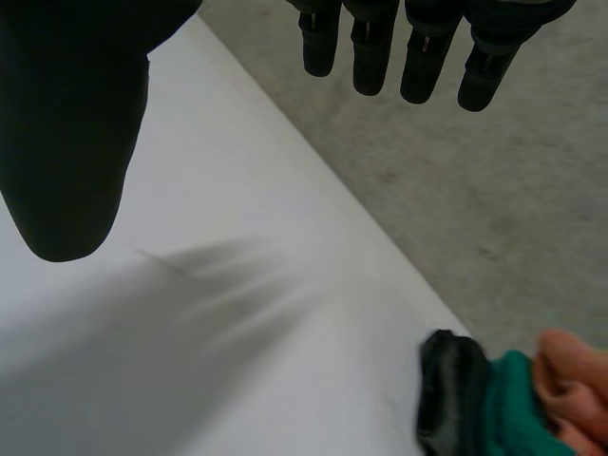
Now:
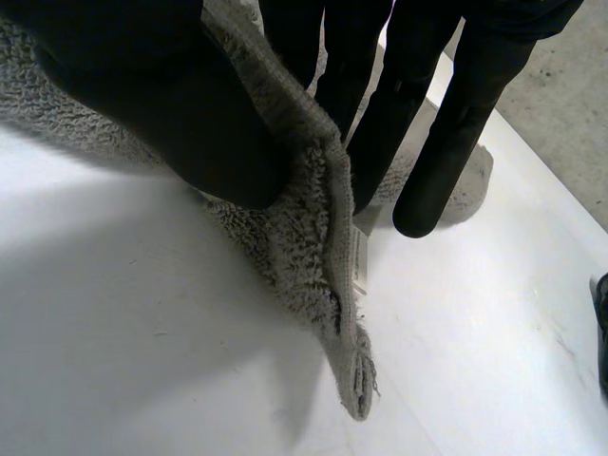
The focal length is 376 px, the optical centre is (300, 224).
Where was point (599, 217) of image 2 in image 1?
[437, 288]
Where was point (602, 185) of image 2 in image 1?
[436, 263]
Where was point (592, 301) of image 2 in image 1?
[418, 360]
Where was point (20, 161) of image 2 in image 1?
out of view
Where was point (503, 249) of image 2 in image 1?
[342, 320]
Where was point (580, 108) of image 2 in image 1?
[416, 202]
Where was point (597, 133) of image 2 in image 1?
[428, 222]
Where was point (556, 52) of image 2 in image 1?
[395, 159]
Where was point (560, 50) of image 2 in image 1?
[398, 158]
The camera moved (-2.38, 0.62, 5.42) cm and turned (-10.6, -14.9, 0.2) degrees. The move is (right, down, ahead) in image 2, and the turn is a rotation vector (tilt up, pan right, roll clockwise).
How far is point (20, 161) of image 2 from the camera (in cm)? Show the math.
Match in image 1: out of view, so can't triangulate
Depth by eye ≈ 11.7 cm
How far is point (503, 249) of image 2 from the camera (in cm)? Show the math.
Match in image 1: (342, 320)
Lens distortion: small
Corrected for the turn = (342, 320) rotated by (10.6, 14.9, -0.2) degrees = (444, 252)
Shift in x = 444 - 503 = -59 px
Pixels from centre = 444 - 300 = 144 px
Depth = (focal length * move right - pixels from centre * move ahead) / shift = (376 * (-2.38) - 144 * 5.42) / (-59) = (-894.88 - 780.48) / (-59) = -1675.36 / (-59) = 28.4 cm
